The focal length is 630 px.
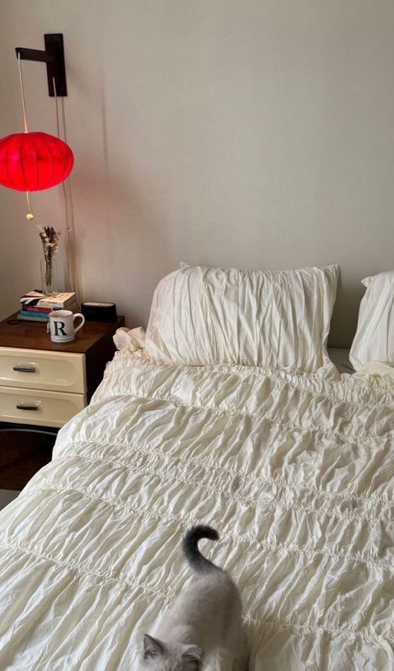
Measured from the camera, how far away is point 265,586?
3.97 feet

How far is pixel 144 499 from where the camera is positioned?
4.86ft

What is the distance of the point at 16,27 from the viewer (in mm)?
2463

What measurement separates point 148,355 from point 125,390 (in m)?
0.26

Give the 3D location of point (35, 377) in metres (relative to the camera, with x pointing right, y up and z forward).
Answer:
(-0.60, -0.16, 2.35)

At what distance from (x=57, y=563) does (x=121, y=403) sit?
717mm

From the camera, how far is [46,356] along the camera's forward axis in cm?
231

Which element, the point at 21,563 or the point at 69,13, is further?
the point at 69,13

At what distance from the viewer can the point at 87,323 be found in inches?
101

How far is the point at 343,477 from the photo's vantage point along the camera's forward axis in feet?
5.20

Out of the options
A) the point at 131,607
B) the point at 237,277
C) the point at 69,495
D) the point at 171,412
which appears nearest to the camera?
the point at 131,607

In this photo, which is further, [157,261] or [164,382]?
[157,261]

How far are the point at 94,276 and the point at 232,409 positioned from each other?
1.05m

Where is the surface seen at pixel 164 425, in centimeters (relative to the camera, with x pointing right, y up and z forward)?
(-9, -26, 181)

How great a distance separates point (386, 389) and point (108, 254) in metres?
1.27

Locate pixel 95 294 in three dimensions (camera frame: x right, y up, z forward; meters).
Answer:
(-0.43, 0.17, 2.71)

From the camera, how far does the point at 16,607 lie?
3.74 ft

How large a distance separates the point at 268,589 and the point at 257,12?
1.93m

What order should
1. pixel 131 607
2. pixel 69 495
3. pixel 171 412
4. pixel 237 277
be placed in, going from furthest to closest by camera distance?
pixel 237 277 → pixel 171 412 → pixel 69 495 → pixel 131 607

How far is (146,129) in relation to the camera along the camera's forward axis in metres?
2.46

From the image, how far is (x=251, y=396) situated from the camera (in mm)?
1954

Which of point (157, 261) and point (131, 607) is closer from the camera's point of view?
point (131, 607)

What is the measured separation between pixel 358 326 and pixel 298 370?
29 centimetres
